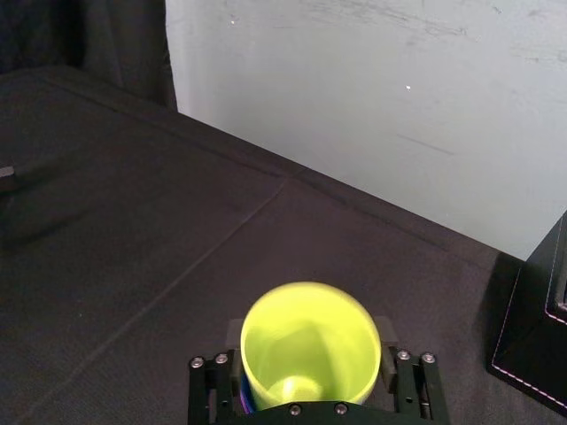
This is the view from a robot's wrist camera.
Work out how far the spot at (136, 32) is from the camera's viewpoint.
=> Around 710mm.
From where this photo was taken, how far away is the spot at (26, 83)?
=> Around 614mm.
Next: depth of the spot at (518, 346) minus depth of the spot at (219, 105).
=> Around -650mm.
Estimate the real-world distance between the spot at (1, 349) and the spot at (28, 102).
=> Around 464mm.
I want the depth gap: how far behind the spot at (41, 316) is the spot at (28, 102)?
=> Around 277mm.
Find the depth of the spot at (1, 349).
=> Around 266mm.
